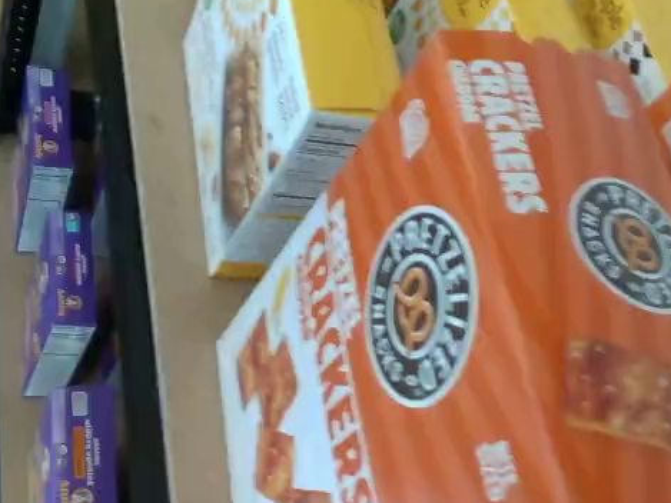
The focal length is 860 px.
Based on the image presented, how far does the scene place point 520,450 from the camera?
0.20m

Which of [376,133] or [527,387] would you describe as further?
[376,133]

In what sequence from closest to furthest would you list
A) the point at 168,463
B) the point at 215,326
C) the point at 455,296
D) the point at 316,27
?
1. the point at 455,296
2. the point at 316,27
3. the point at 168,463
4. the point at 215,326

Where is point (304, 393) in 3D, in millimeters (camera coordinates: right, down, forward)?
(-11, 50, 302)

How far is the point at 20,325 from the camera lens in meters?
1.06

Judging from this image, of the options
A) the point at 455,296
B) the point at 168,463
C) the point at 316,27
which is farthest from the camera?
the point at 168,463

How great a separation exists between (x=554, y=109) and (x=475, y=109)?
25 mm

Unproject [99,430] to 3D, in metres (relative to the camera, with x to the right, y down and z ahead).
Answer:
(-0.227, 0.172, 0.818)

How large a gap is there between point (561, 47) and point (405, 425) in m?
0.12

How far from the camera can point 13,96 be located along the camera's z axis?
44.12 inches

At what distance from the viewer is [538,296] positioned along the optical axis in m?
0.21

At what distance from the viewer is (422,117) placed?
0.25 meters

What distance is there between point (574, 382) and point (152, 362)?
0.818ft

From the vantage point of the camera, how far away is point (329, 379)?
0.28 metres

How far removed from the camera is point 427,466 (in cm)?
22.8

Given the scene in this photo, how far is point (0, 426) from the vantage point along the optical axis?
3.242 ft

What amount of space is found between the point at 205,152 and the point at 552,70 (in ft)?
0.73

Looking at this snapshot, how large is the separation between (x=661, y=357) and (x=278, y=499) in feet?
0.53

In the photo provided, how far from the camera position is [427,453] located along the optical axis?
22.9cm

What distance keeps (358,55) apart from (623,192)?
0.14 metres

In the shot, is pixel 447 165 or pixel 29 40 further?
pixel 29 40

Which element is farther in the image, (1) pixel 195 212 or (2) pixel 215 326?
(1) pixel 195 212

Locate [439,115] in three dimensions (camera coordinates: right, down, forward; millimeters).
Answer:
(29, -37, 239)
